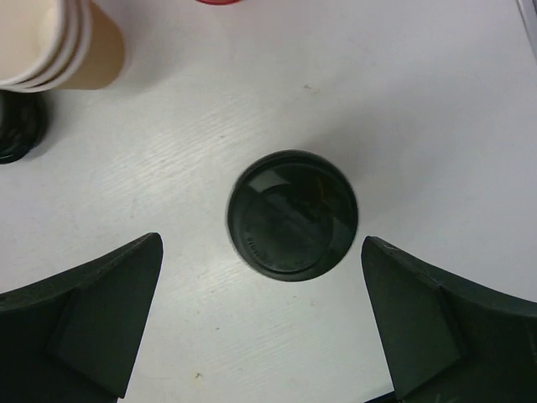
In reality, the lid at 293,214 is 8.5 centimetres wide.
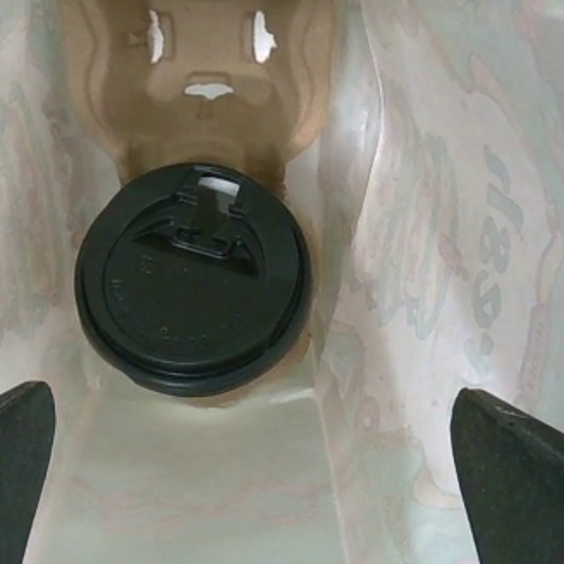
In reality, the round black plastic lid at 193,298 is 8.5 centimetres wide.
